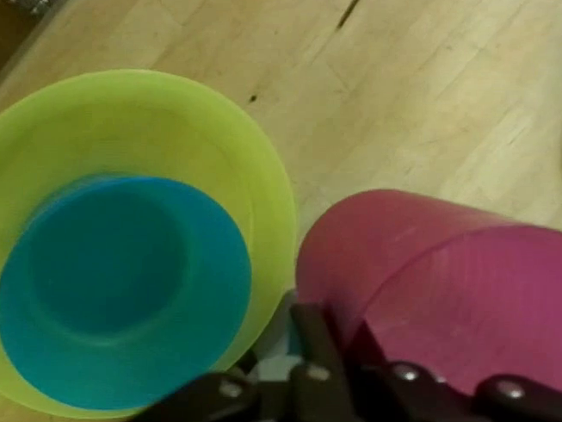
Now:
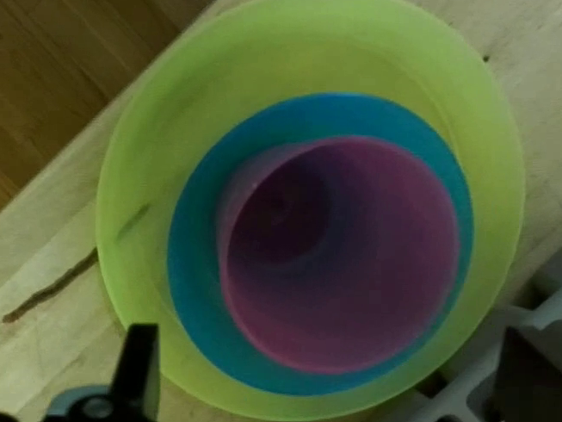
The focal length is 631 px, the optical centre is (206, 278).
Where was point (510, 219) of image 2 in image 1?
[286, 230]
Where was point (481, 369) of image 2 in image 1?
[273, 354]
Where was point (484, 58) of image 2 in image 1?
[252, 98]
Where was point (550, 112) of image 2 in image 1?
[312, 133]
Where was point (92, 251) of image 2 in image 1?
out of view
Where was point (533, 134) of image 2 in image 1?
[300, 152]
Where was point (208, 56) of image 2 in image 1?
[6, 137]
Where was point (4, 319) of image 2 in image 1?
out of view
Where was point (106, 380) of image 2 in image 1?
out of view
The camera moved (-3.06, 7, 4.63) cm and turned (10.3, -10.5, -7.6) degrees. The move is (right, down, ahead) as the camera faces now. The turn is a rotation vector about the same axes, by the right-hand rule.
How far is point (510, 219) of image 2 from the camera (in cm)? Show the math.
Same point in image 1: (286, 230)
Lens distortion: small
Corrected for the turn = (286, 230) rotated by (-10.3, 10.5, 7.6) degrees = (407, 364)
Shift in y = 364 − 219 = 145 px
Pixels from centre = 364 − 278 = 86 px
Depth = (focal length × move down − pixels from centre × move ahead) ÷ shift = (631 × 7 − 86 × 4.63) ÷ 145 = (4417 − 398.18) ÷ 145 = 4018.82 ÷ 145 = 27.7 cm
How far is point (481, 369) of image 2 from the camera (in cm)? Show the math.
Same point in image 1: (273, 354)
Lens distortion: small
Corrected for the turn = (273, 354) rotated by (-10.3, 10.5, 7.6) degrees = (379, 495)
Shift in y = 495 − 369 = 126 px
Pixels from centre = 495 − 278 = 217 px
Depth = (focal length × move down − pixels from centre × move ahead) ÷ shift = (631 × 7 − 217 × 4.63) ÷ 126 = (4417 − 1004.71) ÷ 126 = 3412.29 ÷ 126 = 27.1 cm
